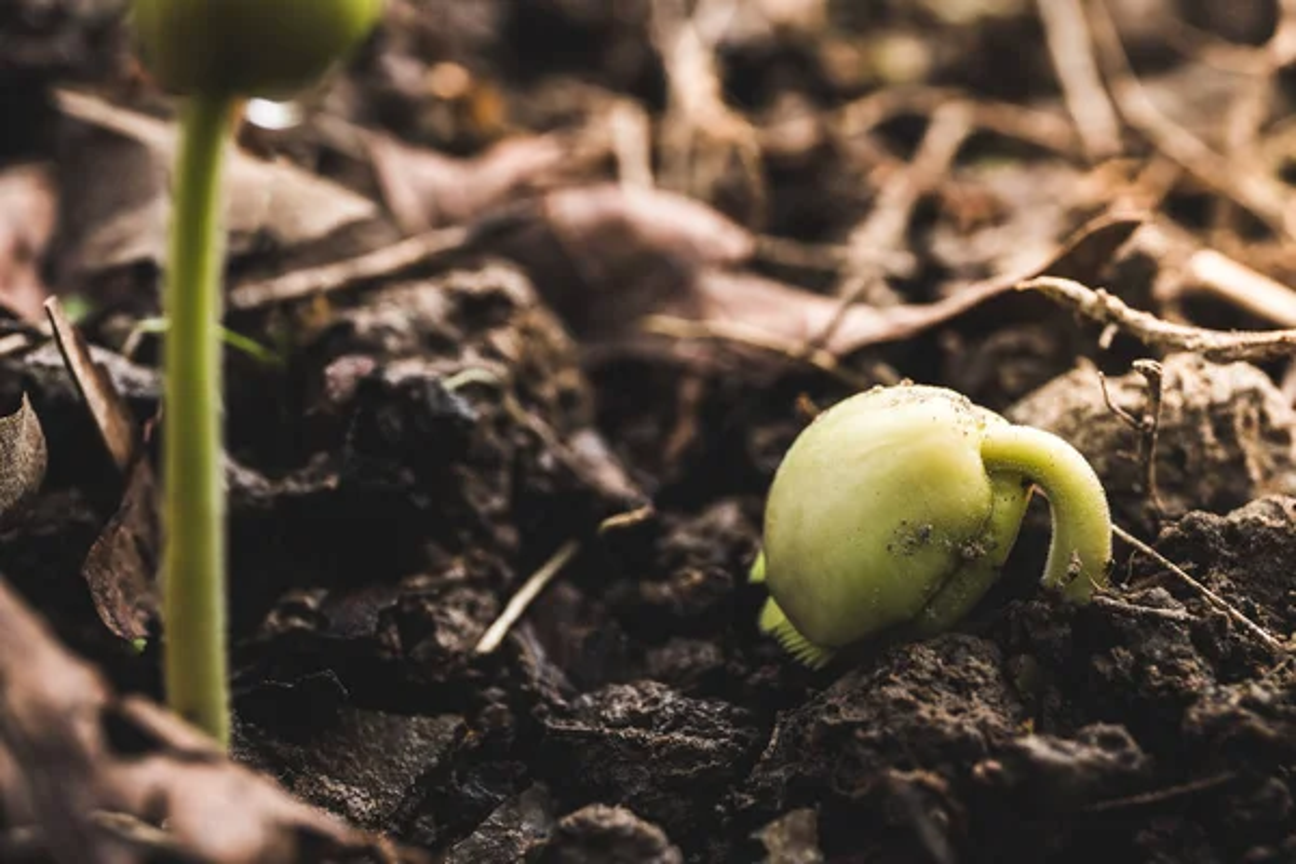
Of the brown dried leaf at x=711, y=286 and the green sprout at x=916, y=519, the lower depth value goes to the green sprout.
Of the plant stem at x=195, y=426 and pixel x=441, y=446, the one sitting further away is pixel x=441, y=446.
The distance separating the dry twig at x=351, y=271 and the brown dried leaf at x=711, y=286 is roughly 0.030 meters.
